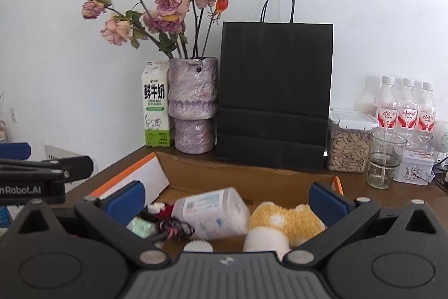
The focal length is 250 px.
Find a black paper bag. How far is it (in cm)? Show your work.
Pixel: (275, 67)
Edges: (219, 72), (330, 80)
Size in the image = √((330 - 219)² + (80 - 72)²) = 111 px
Physical size ≈ 24.6 cm
Distance from the camera = focal length · physical size / size in the image = 250 · 24.6 / 111 = 55.4 cm
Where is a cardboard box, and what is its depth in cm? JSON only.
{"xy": [286, 188], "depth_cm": 40.0}
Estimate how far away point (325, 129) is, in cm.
51.5
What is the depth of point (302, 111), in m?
0.53
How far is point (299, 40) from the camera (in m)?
0.50
